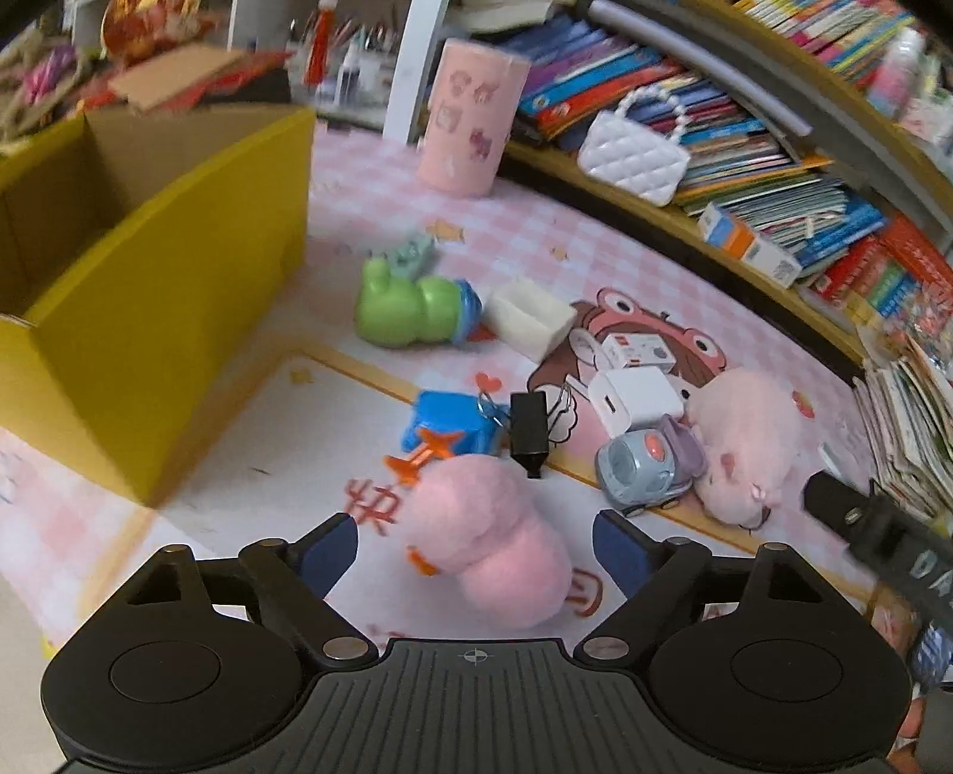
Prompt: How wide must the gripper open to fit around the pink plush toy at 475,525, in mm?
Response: ~51 mm

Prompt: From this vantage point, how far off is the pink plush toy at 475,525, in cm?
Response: ~15.9 cm

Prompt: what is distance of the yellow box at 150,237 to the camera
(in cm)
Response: ~12.2 cm

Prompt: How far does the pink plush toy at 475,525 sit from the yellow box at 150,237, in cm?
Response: ~16.4 cm

